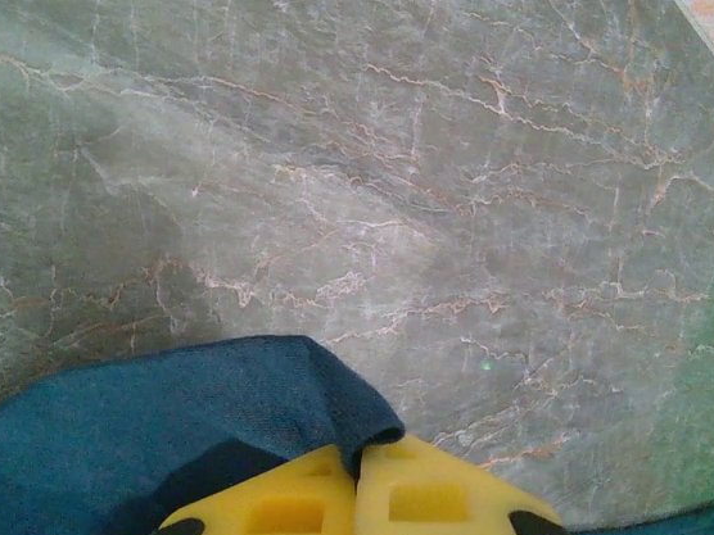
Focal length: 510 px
**How far into the scene is the t-shirt at (139, 434), counting from the camera, in centimeters? A rough figure will do. Number only.**
16

**As seen in the photo, which lies farther from the camera: the spot at (556, 391) or the spot at (469, 191)?**
spot at (556, 391)

**Let me know how far beyond the spot at (272, 176) the spot at (378, 268) sits along the viewing direction. [centimeters] A rough figure will do. Number only.**
3

**Tell which is farther away: the spot at (564, 395) or the spot at (539, 82).**
spot at (564, 395)

**Check whether the distance from the camera to the spot at (610, 232) is below 10 cm.**
No

**Say how far the t-shirt at (139, 434) is from the spot at (469, 191). [centimeters] A rough figure will do. Number only.**
16

